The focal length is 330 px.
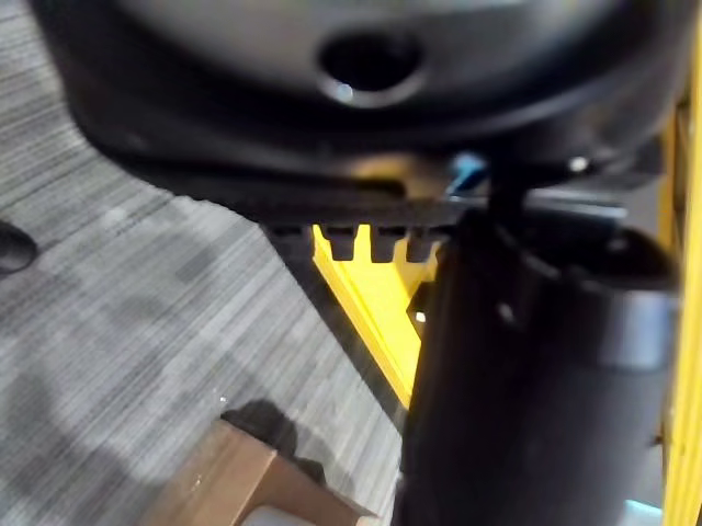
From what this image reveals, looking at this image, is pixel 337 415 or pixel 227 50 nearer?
pixel 227 50

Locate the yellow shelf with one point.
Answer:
(377, 290)

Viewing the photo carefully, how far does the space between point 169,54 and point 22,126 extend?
0.694 metres

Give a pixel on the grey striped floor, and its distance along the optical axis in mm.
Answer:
(133, 318), 581 mm

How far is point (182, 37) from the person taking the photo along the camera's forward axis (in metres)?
0.036

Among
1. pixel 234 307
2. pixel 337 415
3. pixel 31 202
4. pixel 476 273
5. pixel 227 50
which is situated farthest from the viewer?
pixel 337 415

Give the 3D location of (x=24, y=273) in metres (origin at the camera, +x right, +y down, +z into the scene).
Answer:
(-0.510, -0.010, 0.483)

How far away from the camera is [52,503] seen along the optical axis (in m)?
0.494

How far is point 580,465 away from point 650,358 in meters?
0.020

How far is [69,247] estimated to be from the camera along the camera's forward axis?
0.521 metres

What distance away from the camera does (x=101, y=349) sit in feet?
1.799

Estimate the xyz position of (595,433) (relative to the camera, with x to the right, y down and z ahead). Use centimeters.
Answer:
(3.4, 2.3, 4.9)

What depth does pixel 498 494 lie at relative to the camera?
6.2cm

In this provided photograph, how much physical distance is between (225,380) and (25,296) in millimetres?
360

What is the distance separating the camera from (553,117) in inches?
1.69

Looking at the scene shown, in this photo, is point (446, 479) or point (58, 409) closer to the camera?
point (446, 479)

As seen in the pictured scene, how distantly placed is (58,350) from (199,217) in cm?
31.4

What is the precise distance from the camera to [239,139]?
1.77 inches

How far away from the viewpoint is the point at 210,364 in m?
0.679
